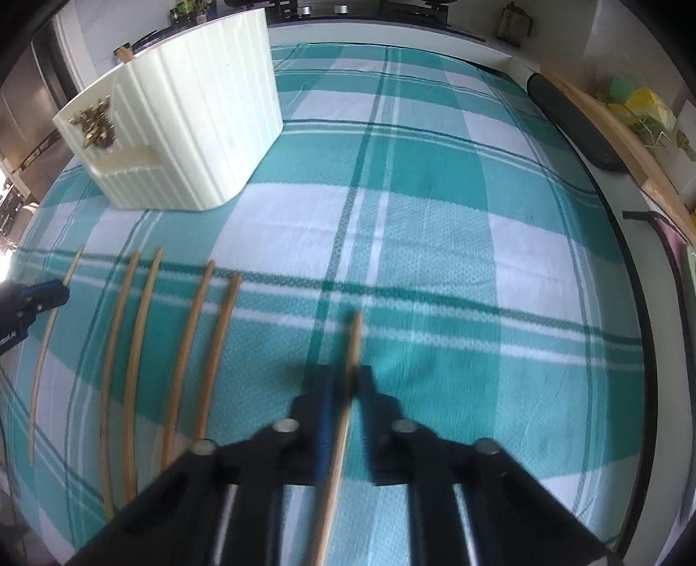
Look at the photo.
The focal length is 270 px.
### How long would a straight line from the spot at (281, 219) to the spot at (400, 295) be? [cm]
About 8.9 cm, straight-line.

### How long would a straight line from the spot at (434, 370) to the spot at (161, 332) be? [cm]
About 15.5 cm, straight-line.

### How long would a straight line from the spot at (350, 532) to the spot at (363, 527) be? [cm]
About 0.7 cm, straight-line.

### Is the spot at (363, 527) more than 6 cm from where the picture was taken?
yes

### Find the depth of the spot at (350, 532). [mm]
86 mm.

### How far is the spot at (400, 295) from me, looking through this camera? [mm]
Maybe 142 mm.

